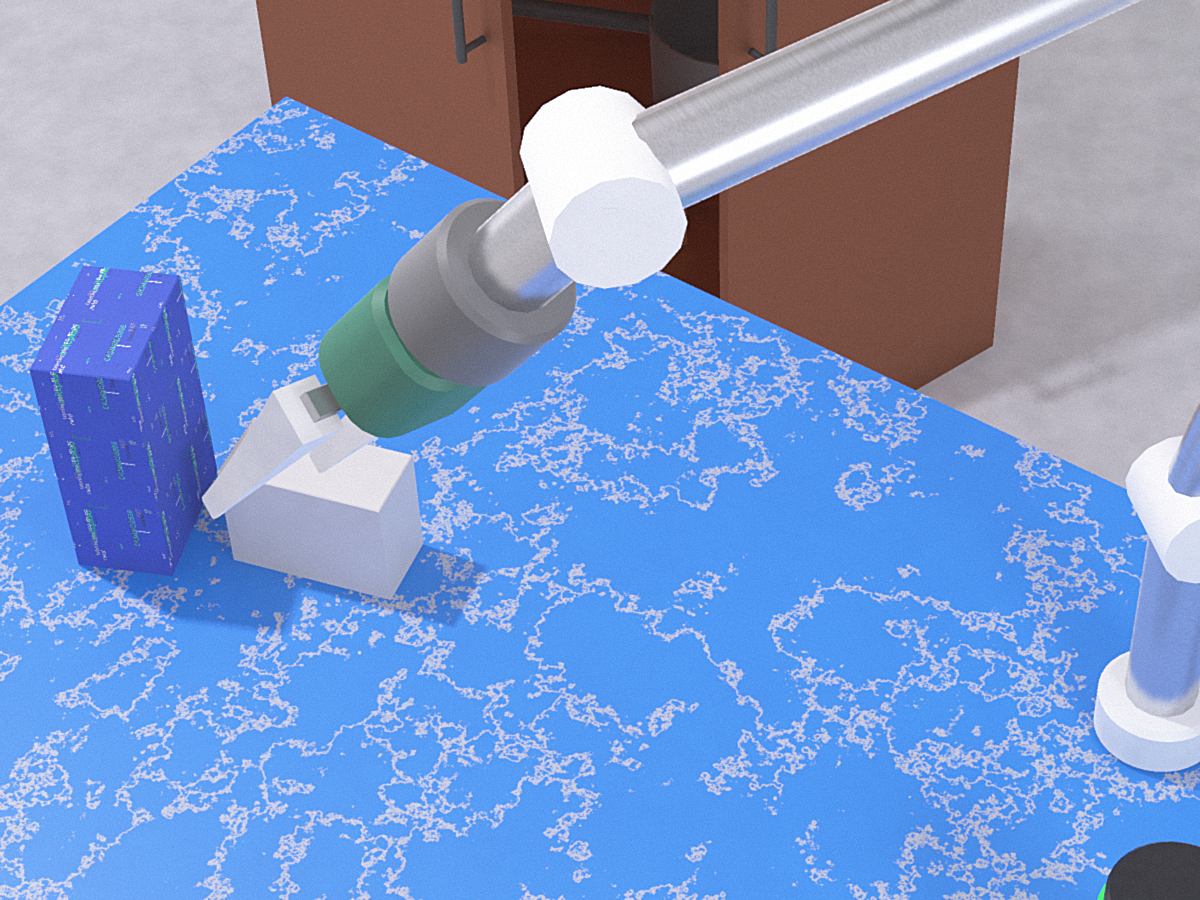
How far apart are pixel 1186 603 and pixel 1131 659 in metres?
0.073

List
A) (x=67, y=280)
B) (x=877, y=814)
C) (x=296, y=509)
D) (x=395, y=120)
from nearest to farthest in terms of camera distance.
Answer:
1. (x=877, y=814)
2. (x=296, y=509)
3. (x=67, y=280)
4. (x=395, y=120)

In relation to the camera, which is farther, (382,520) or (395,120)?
(395,120)

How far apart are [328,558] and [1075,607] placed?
0.462 meters

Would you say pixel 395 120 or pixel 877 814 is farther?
pixel 395 120

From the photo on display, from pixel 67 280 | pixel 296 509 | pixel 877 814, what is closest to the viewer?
pixel 877 814

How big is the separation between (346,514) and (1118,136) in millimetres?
2036

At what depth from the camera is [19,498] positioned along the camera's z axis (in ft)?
5.633

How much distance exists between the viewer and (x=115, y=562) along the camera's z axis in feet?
5.454

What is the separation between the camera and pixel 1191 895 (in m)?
1.288

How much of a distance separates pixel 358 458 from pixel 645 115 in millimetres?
626

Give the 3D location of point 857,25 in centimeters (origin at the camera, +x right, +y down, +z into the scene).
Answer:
(10.2, -16.9, 104.7)

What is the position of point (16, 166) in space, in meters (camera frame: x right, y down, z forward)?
(-0.763, -0.371, 3.442)

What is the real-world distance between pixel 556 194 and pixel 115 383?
605mm

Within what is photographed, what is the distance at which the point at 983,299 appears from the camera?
3.053 m

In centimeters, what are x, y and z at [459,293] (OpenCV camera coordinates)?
(-5.7, -6.3, 106.7)

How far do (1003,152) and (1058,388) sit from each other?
31.5cm

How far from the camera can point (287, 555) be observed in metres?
1.647

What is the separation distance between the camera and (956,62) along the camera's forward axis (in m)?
1.051

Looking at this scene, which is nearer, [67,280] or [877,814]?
[877,814]

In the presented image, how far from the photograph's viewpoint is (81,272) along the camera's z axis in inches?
63.57

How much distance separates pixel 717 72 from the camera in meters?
2.915

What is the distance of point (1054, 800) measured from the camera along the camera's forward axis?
1511mm
